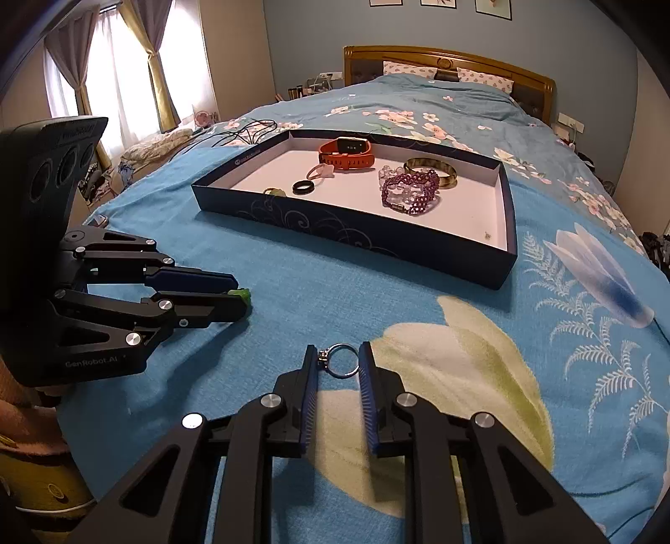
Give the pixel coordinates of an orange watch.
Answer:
[347, 154]

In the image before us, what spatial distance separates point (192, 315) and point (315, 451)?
9.0 cm

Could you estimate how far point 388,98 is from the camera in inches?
33.58

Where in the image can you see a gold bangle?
(431, 169)

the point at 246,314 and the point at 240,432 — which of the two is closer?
the point at 240,432

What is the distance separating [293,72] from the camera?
1.98 meters

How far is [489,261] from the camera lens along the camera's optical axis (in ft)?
0.45

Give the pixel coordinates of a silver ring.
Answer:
[342,360]

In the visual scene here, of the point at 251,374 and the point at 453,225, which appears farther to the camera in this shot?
the point at 453,225

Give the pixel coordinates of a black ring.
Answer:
[302,187]

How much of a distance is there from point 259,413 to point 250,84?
2998 mm

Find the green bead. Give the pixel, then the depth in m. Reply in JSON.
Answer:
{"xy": [242, 295], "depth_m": 0.148}

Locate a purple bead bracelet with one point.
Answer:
(408, 193)

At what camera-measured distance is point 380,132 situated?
505 millimetres

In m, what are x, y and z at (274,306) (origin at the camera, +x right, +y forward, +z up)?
(-0.038, 0.156, -0.010)

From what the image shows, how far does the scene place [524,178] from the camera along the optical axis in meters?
0.45

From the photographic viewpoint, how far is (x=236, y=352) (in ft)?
0.45

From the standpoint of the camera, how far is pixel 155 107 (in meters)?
1.50

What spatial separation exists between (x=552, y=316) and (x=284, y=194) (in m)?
0.25

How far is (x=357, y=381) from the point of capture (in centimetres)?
12.2

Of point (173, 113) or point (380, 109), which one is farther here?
point (173, 113)

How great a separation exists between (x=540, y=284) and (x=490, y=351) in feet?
0.27

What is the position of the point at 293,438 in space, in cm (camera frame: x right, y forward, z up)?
(-1.3, 6.7, -4.4)
